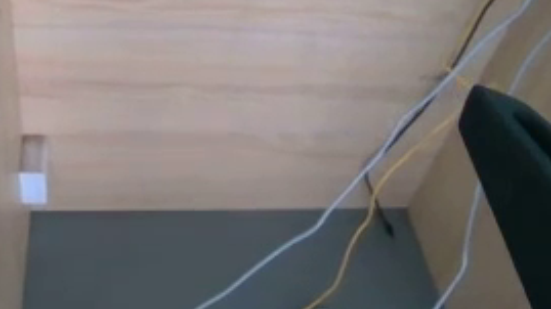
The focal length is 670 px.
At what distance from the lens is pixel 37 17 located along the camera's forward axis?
2.927ft

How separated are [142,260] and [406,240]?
48.9 centimetres

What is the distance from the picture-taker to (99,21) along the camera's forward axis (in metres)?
0.921

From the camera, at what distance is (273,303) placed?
46.80 inches

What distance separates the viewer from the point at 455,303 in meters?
1.244

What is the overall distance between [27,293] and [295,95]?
1.766 feet

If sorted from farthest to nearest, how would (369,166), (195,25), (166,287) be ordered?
(369,166) > (166,287) > (195,25)

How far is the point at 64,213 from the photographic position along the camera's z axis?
1194 mm

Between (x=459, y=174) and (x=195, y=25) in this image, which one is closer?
(x=195, y=25)

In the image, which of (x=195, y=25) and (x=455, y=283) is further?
(x=455, y=283)

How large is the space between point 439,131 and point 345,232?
0.246 meters

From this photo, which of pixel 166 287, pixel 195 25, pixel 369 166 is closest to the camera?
pixel 195 25

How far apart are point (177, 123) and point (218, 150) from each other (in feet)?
0.328

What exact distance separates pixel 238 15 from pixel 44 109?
32.7cm

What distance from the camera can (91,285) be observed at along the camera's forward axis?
3.692 feet

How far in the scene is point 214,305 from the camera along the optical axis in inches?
45.71

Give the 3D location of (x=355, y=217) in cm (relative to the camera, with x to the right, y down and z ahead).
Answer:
(14.2, 11.9, 133.0)

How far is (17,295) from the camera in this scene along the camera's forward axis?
3.253 feet

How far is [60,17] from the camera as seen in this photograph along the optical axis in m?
0.901

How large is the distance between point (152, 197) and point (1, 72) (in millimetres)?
495

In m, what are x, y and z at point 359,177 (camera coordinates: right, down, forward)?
(0.145, 0.042, 1.288)

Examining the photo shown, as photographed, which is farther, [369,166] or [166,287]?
[369,166]

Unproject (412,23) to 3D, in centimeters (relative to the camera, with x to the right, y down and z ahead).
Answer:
(19.5, -19.0, 105.0)
